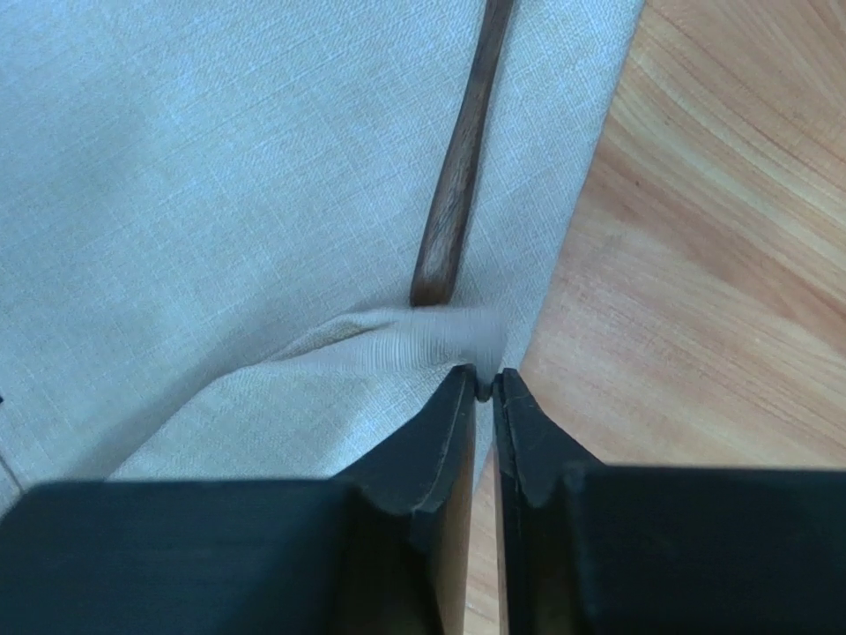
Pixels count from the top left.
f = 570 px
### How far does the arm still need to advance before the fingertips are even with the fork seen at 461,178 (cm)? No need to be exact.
5 cm

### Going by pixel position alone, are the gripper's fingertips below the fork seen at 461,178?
yes

